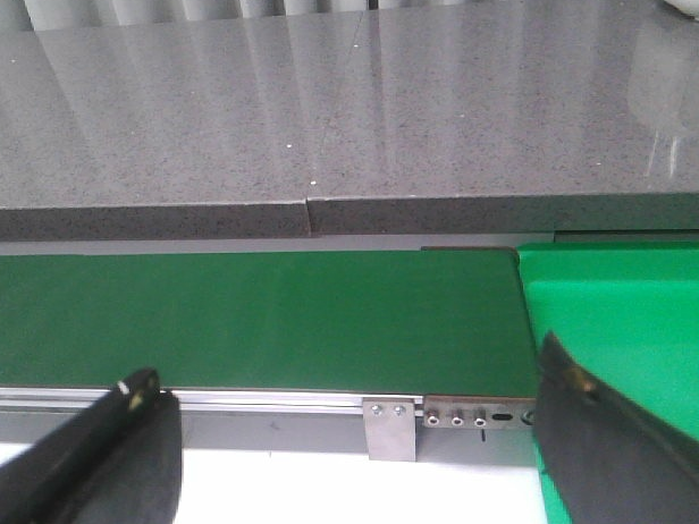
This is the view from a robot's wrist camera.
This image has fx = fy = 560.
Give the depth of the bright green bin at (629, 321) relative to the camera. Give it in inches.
19.1 in.
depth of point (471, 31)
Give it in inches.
33.3 in.
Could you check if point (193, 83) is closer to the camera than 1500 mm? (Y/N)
Y.
